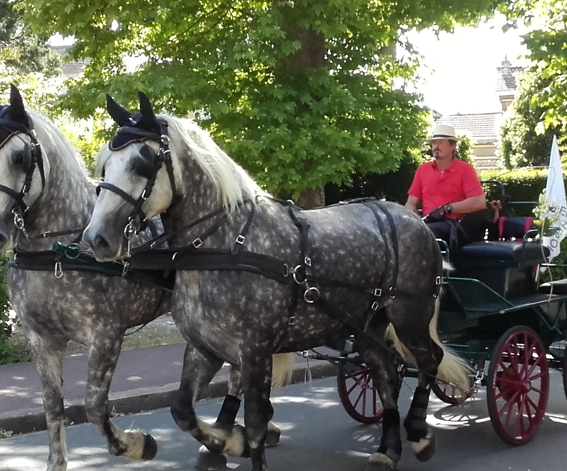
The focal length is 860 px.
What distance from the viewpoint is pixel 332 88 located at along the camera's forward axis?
1028 centimetres

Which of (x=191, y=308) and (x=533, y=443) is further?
(x=533, y=443)

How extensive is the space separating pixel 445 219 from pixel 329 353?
3.10 m

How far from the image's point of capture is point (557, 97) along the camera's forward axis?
644 inches

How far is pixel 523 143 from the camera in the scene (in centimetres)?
3147

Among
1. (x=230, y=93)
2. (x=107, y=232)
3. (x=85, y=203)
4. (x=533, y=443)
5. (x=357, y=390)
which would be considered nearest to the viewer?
(x=107, y=232)

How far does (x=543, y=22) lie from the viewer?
646 inches

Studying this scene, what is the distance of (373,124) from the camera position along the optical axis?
10.8m

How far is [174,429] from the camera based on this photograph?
272 inches

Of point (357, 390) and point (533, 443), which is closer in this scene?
point (533, 443)

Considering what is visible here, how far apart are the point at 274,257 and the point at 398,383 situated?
162 centimetres

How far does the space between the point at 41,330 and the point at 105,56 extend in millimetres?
6551

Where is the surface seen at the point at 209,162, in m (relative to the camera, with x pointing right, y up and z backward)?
(-0.40, 0.40, -4.64)

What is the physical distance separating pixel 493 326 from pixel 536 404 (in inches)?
34.9

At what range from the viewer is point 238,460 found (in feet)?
19.4

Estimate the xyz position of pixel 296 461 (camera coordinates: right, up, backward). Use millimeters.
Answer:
(91, -1555, -5895)

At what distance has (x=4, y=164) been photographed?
14.9ft

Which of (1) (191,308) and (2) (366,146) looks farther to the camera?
(2) (366,146)

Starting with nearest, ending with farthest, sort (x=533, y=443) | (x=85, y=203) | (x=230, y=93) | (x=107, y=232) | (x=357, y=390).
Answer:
1. (x=107, y=232)
2. (x=85, y=203)
3. (x=533, y=443)
4. (x=357, y=390)
5. (x=230, y=93)

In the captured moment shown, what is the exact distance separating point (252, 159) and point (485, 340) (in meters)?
4.69

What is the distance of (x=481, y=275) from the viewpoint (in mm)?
6567

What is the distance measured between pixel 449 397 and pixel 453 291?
0.91 m

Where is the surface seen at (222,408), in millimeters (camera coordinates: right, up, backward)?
(-400, -1123, -5584)
